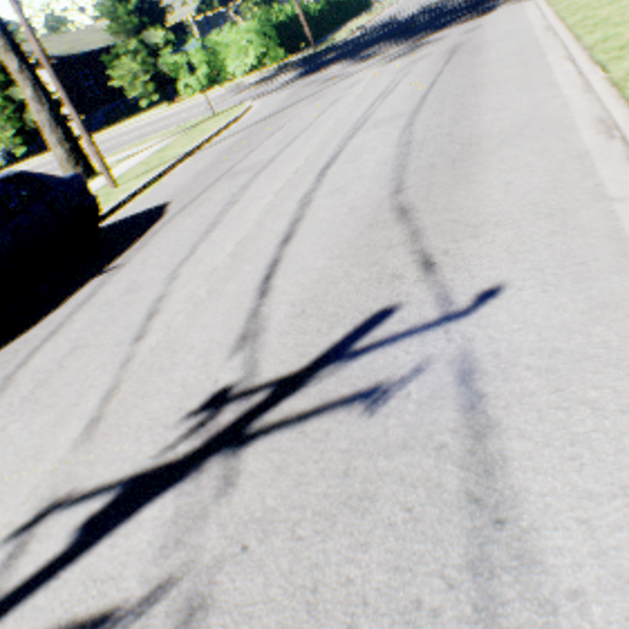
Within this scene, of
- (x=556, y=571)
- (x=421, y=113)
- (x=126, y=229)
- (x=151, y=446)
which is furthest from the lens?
(x=126, y=229)

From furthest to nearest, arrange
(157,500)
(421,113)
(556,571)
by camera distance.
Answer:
(421,113) → (157,500) → (556,571)

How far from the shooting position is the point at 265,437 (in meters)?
4.36

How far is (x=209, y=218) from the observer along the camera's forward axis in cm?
1024

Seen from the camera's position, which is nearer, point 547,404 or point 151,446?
point 547,404

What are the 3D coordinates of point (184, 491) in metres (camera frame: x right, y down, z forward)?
(-0.68, 0.94, 4.24)

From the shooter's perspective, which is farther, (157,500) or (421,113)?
(421,113)

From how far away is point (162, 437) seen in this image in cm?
495

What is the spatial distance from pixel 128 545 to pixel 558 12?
46.0 ft

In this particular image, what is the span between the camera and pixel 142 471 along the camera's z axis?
4664mm

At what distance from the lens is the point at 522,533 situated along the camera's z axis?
2.83m

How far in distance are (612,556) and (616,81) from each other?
6.58 m

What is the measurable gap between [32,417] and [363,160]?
5.32 m

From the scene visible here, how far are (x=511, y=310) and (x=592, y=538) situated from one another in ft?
6.45

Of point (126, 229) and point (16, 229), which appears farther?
point (126, 229)

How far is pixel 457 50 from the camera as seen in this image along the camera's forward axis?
1560 cm

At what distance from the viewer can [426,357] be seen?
437cm

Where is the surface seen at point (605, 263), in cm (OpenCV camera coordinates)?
(189, -34, 441)

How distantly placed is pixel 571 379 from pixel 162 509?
7.58 feet

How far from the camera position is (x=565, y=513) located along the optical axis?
9.24 ft

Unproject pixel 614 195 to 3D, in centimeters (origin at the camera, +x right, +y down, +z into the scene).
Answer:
(234, -93, 523)

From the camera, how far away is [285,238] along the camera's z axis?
7825mm

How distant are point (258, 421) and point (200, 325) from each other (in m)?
2.13
